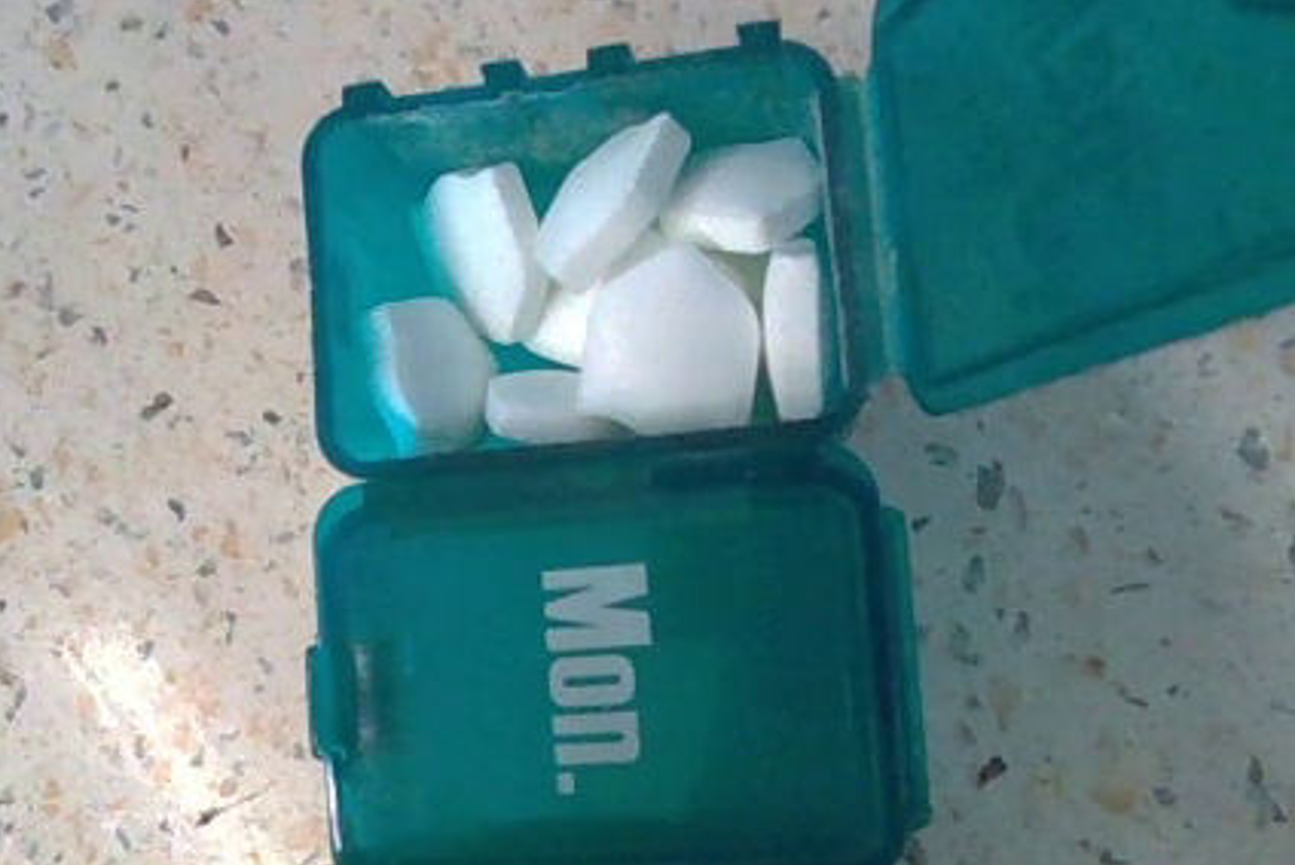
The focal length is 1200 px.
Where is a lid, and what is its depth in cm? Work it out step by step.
Location: (590, 683)
Edge pixels: (314, 699), (911, 663)
Span in the image = √((911 - 314)² + (699 - 663)²) = 598 px
True span ≈ 4.0 cm
Depth = focal length × true span / span in the image = 1200 × 4.0 / 598 = 8.0 cm
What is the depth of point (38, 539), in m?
0.145
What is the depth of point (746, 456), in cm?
8.0
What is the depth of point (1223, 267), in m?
0.060
